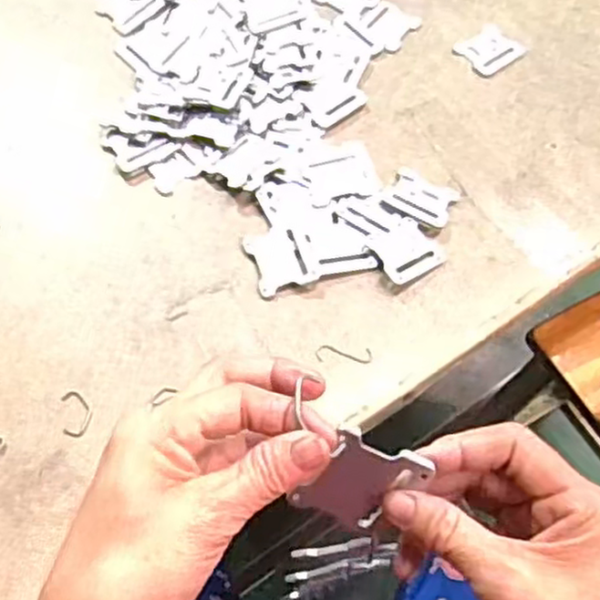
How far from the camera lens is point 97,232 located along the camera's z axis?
1.731 ft

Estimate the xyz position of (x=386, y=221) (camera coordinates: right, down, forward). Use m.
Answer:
(0.065, -0.059, 0.544)

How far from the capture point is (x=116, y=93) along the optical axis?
22.77 inches

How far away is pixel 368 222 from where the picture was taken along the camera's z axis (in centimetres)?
54.3

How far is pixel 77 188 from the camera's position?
1.789ft

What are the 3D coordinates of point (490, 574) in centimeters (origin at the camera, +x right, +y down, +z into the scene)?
(6.9, 9.9, 26.5)

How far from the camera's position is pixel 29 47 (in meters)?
0.607

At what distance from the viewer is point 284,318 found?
50.8 centimetres

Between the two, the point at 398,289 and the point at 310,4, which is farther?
the point at 310,4

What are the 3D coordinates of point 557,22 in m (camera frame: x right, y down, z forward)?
(0.237, -0.255, 0.662)

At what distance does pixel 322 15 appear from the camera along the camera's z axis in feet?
2.094

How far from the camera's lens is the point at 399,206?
0.552 meters

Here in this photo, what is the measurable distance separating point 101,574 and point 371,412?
0.263 metres

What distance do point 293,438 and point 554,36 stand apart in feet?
1.753

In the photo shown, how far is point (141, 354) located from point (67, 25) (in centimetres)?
32.0

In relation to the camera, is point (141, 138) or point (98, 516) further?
point (141, 138)

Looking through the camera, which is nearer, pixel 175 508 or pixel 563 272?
pixel 175 508

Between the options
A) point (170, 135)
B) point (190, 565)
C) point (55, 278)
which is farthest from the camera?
point (170, 135)

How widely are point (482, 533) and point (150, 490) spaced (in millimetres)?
125

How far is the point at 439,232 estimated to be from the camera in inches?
21.54

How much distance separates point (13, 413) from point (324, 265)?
9.08 inches

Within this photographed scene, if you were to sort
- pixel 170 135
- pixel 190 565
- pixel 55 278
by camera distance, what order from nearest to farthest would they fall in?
pixel 190 565, pixel 55 278, pixel 170 135

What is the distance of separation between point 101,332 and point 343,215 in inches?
7.64
